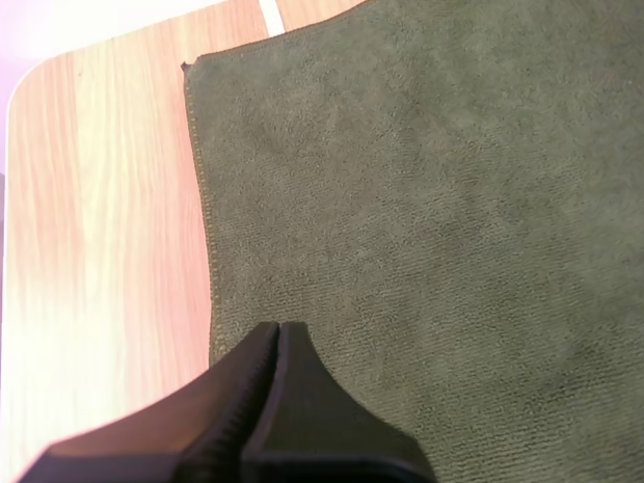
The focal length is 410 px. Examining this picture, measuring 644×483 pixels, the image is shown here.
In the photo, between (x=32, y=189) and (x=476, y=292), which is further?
(x=32, y=189)

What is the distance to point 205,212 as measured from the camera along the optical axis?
0.26m

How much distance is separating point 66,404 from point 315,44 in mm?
282

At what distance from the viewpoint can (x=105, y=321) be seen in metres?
0.25

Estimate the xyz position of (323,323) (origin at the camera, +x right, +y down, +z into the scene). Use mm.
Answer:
(1, 46, 225)

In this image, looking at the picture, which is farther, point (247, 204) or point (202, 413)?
point (247, 204)

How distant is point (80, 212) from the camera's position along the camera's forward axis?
10.82 inches

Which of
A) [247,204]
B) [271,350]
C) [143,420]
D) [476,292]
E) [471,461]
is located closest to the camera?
[143,420]

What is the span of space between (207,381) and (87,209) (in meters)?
0.24

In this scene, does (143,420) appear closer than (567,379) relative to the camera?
Yes

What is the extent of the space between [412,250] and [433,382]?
0.07 meters

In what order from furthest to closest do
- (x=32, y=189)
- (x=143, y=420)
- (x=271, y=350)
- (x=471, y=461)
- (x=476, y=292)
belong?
(x=32, y=189) → (x=476, y=292) → (x=471, y=461) → (x=271, y=350) → (x=143, y=420)

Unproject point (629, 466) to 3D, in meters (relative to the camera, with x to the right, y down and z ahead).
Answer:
(0.140, 0.103, 0.183)

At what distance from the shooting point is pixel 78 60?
0.32 m

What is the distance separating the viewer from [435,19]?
27.5cm

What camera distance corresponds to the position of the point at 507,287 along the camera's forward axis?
21.6cm

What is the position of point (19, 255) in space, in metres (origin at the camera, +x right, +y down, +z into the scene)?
(-0.205, 0.009, 0.272)

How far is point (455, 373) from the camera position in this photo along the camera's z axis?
0.685 feet

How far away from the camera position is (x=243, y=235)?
249 millimetres

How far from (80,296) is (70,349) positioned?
1.29 inches

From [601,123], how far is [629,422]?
6.35 inches

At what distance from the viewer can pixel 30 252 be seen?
27.2 cm

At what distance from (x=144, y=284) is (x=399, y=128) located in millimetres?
188
